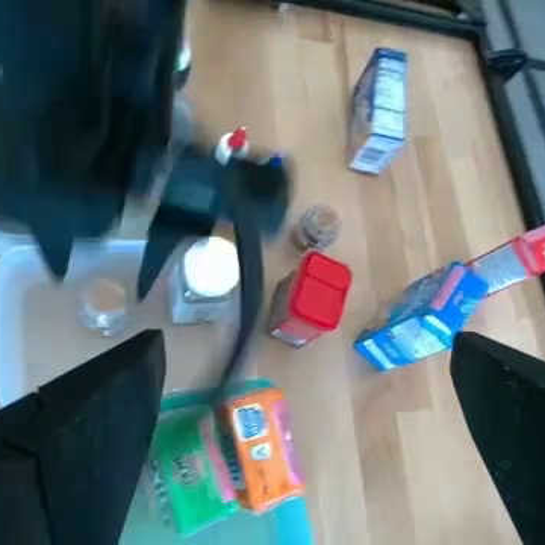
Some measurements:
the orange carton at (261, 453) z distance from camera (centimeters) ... 31.5
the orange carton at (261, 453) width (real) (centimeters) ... 4.3
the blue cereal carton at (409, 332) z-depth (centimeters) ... 41.6
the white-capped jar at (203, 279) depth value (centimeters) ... 36.7
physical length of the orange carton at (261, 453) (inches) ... 2.8
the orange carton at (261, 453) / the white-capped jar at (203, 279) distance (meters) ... 0.130
